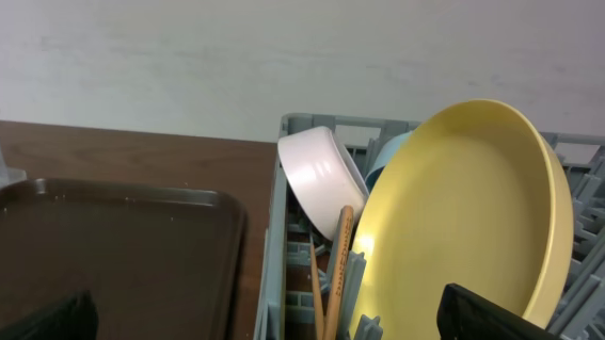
1. what sideways move puts the gripper in line with the brown tray at pixel (82, 256)? Give it in cm.
left by 18
2. what's the forward distance to the brown tray at pixel (82, 256) from the fingertips along the gripper's pointing direction
Give it in cm.
21
